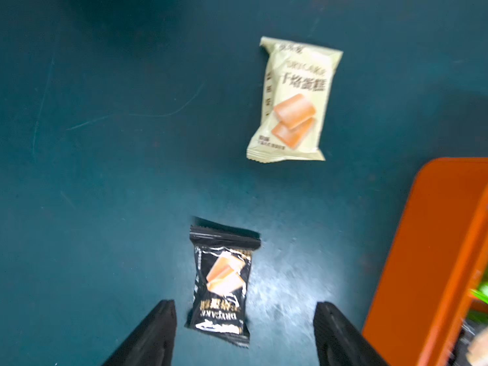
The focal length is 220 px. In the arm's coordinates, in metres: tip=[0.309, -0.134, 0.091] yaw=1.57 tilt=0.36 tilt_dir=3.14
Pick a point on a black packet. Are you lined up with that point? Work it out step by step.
Black packet: at (222, 282)
Where the gripper would land: (246, 256)
Offset right in the picture ≈ -0.017 m
Offset up in the picture ≈ -0.018 m
Picture right, in the arm's axes = (cos(yaw), sin(yaw)) = (cos(1.57), sin(1.57)) = (0.001, 1.000)
Picture up, in the arm's axes = (-sin(yaw), cos(yaw)) = (-1.000, 0.001)
Move = offset right · picture right + offset up · picture up = -0.017 · (0.001, 1.000) + (-0.018) · (-1.000, 0.001) = (0.018, -0.017) m
New position = tip + move = (0.309, -0.134) + (0.018, -0.017) = (0.327, -0.151) m
Length of the move = √(0.018² + (-0.017)²) = 0.025 m
Lined up (within 0.02 m)? 0.025 ≥ 0.02, so no
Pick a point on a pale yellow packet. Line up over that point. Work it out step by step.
Pale yellow packet: at (292, 101)
Where the gripper would land: (246, 256)
Offset right in the picture ≈ 0.031 m
Offset up in the picture ≈ 0.099 m
Picture right, in the arm's axes = (cos(yaw), sin(yaw)) = (cos(1.57), sin(1.57)) = (0.001, 1.000)
Picture up, in the arm's axes = (-sin(yaw), cos(yaw)) = (-1.000, 0.001)
Move = offset right · picture right + offset up · picture up = 0.031 · (0.001, 1.000) + 0.099 · (-1.000, 0.001) = (-0.099, 0.031) m
New position = tip + move = (0.309, -0.134) + (-0.099, 0.031) = (0.210, -0.103) m
Length of the move = √((-0.099)² + 0.031²) = 0.104 m
Already lined up (within 0.02 m)? 0.104 ≥ 0.02, so no
